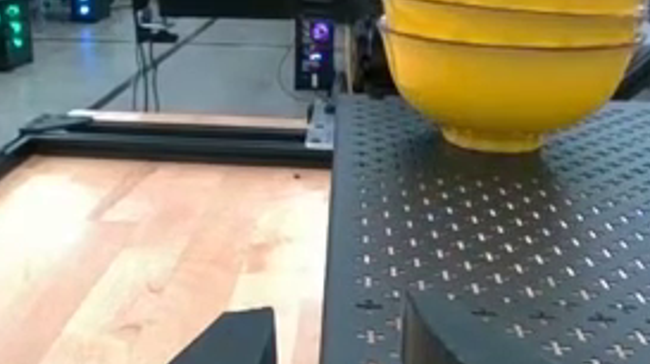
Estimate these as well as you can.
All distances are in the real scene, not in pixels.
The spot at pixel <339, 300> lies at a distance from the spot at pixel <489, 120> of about 14.8 cm.
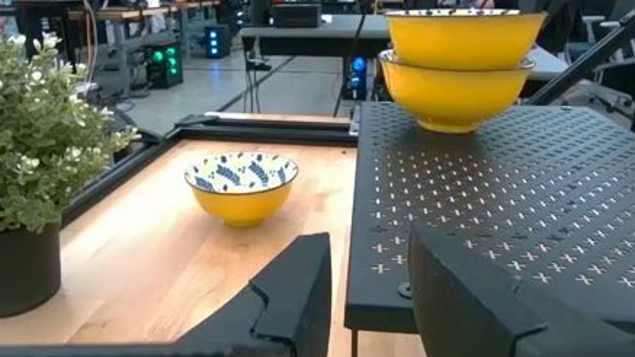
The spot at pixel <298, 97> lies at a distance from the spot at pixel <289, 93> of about 12.9 cm.
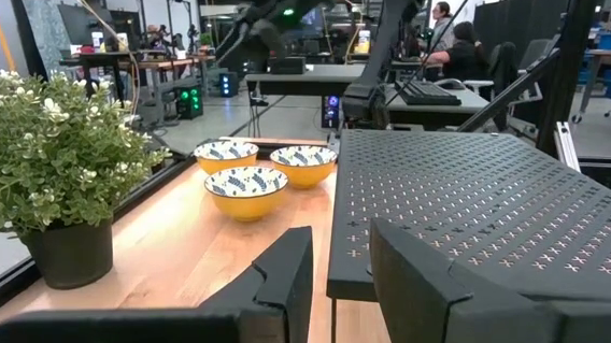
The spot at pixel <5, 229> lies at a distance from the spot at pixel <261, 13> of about 41.7 cm.
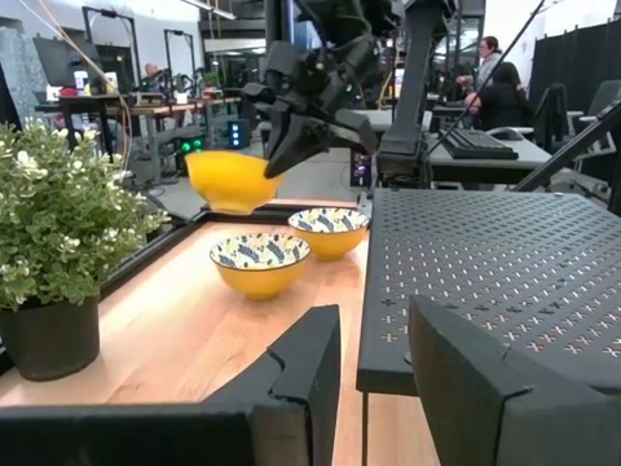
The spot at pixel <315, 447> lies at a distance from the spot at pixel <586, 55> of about 410.9 cm.
